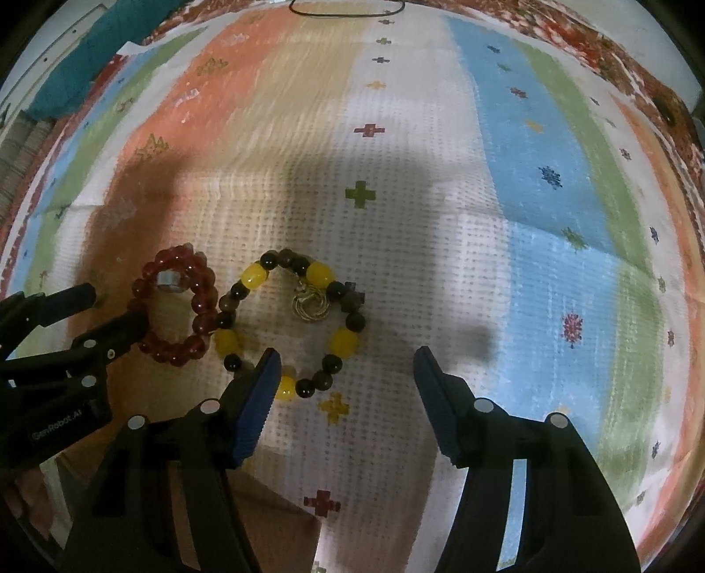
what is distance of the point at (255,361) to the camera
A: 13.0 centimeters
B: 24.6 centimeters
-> A: 13.0 centimeters
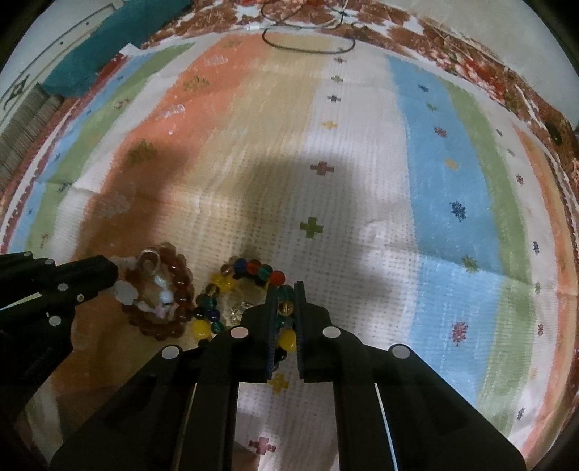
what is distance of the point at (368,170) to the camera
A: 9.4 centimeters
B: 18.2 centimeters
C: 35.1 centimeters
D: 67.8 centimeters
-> B: 18.2 centimeters
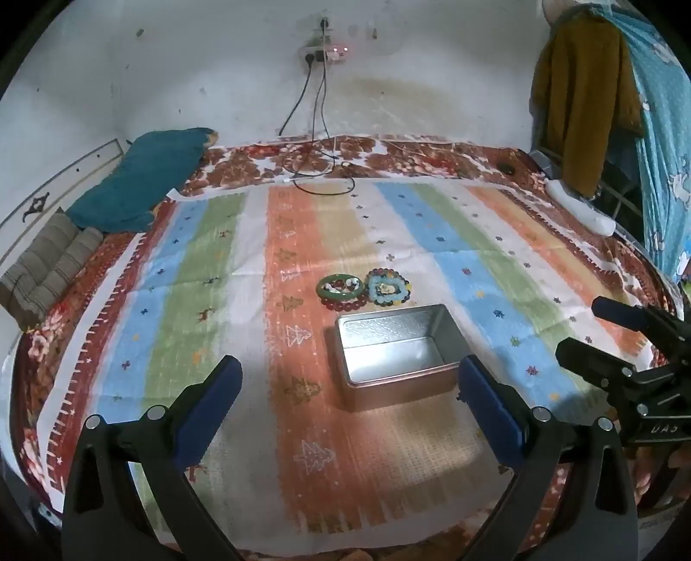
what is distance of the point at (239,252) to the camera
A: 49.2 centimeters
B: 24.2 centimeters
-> A: 49.2 centimeters
